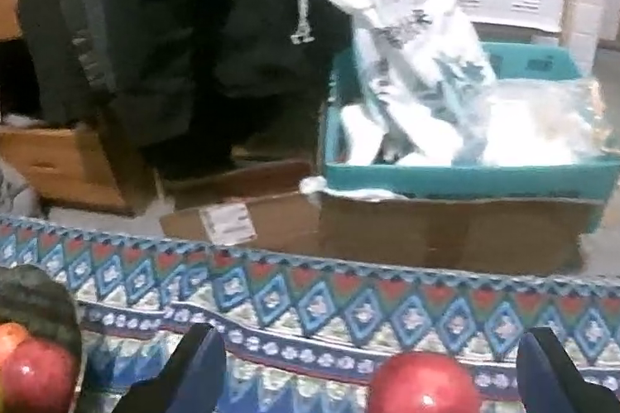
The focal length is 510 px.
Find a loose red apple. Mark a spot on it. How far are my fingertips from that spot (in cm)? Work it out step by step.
Where the fingertips would meet: pixel (373, 346), depth ≈ 12.9 cm
Loose red apple: pixel (426, 403), depth ≈ 27.8 cm
Forward = object depth - fingertip depth = 27.8 - 12.9 = 14.9 cm
Right of the fingertips ≈ 3.2 cm
Down from the fingertips ≈ 7.8 cm
Distance = √(forward² + right² + down²) = √(14.9² + 3.2² + 7.8²) = 17.1 cm
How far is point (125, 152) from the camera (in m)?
0.905
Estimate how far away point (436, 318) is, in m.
0.377
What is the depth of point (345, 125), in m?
0.652
